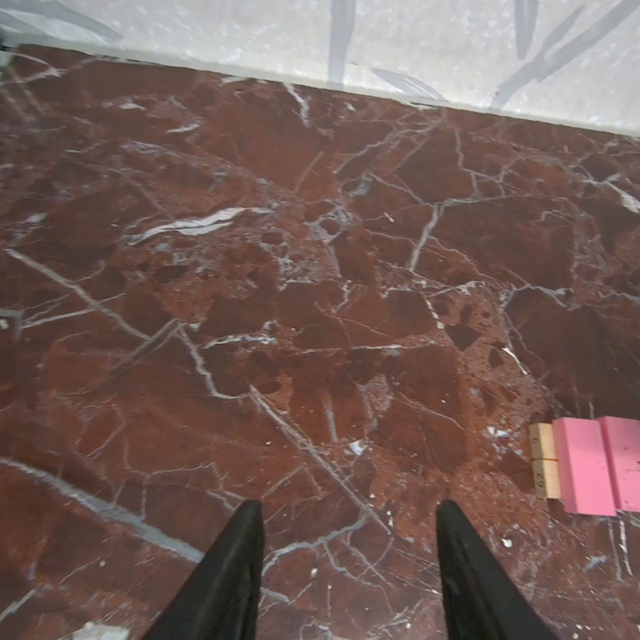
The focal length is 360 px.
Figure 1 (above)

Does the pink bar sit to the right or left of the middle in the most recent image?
right
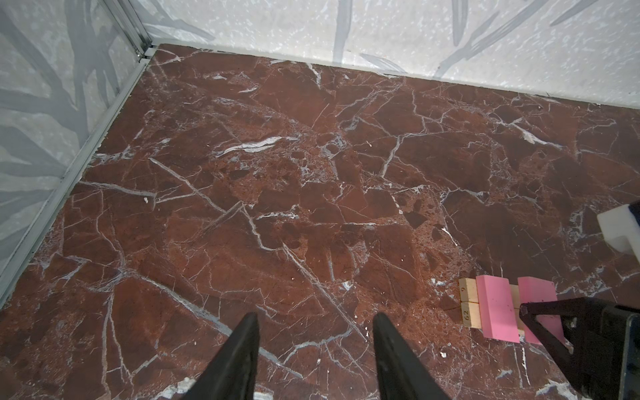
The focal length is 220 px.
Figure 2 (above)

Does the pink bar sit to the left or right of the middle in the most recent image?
right
